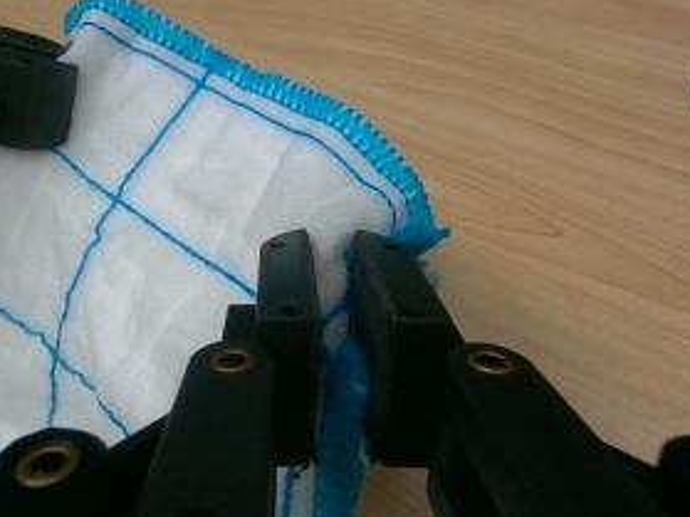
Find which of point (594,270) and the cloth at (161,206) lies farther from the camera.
Point (594,270), I'd say.

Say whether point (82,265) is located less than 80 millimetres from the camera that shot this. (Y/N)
N.

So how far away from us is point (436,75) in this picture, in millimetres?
264 millimetres or so.

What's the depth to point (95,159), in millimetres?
That's 124 millimetres.

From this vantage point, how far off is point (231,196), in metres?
Roughly 0.110 metres from the viewpoint.

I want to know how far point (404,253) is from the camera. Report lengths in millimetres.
Maybe 96 millimetres.

